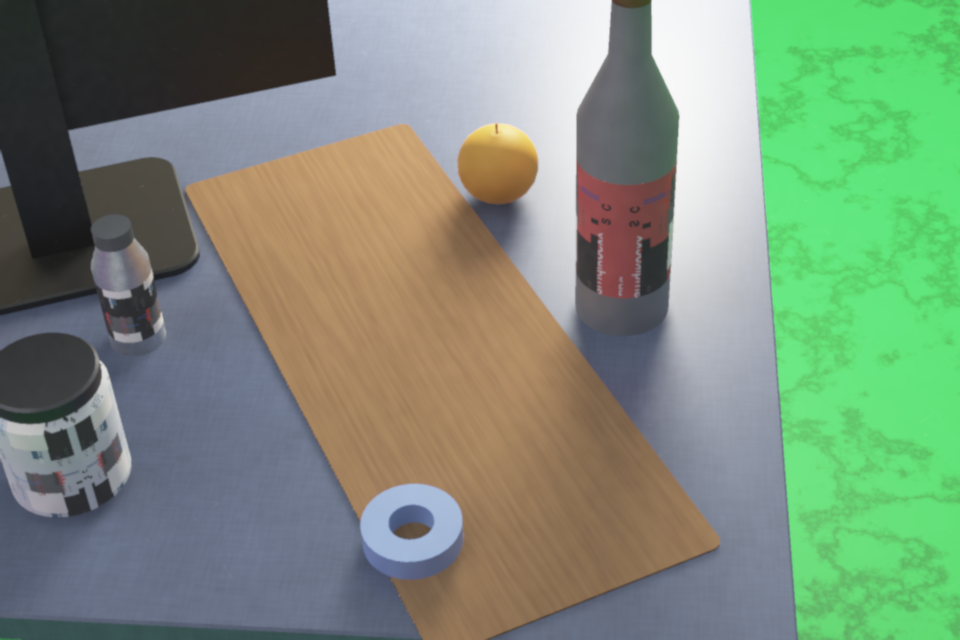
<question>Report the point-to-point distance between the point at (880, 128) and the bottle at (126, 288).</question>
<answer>1.66m</answer>
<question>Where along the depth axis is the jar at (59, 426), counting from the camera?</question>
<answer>1.07m</answer>
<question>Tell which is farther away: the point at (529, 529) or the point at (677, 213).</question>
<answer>the point at (677, 213)</answer>
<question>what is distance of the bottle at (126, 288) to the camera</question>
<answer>1.21m</answer>
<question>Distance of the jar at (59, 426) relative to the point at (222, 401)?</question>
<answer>0.17m</answer>
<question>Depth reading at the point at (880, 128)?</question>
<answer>2.56m</answer>
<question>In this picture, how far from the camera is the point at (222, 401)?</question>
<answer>1.21m</answer>
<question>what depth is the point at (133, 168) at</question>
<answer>1.43m</answer>
